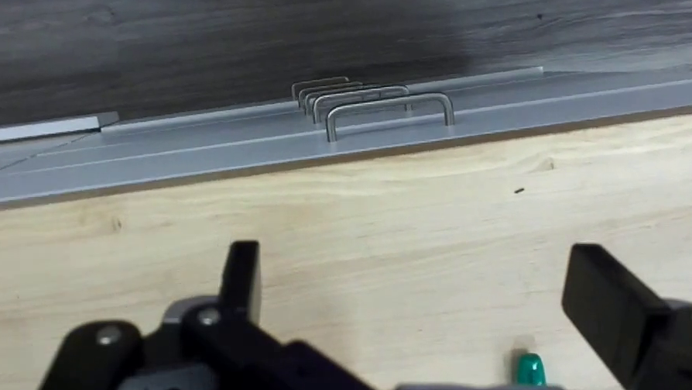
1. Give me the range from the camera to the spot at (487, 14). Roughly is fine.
123 cm.
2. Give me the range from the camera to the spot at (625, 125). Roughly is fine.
39 cm.
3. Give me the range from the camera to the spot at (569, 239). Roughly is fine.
40 cm.
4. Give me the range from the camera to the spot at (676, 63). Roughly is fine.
132 cm.
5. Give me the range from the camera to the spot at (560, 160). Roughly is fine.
39 cm.
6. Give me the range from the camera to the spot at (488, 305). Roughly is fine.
40 cm.
